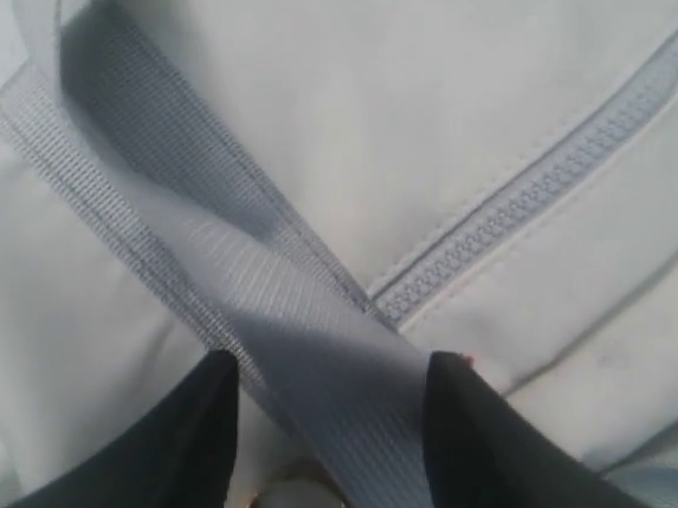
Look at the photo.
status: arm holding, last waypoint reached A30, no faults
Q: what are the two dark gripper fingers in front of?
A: pale fabric with grey strips
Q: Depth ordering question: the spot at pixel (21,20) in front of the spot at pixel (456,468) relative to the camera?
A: no
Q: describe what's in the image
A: A close-up of pale whitish-grey fabric, probably a bag, with grey strap-like strips and a zipper-like seam, and two black gripper fingers at the bottom edge.
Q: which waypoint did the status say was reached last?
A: The last waypoint reached was A30.
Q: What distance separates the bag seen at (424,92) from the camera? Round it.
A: 15 centimetres
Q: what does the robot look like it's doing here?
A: It seems to be reaching in to handle a soft fabric item, probably a bag.
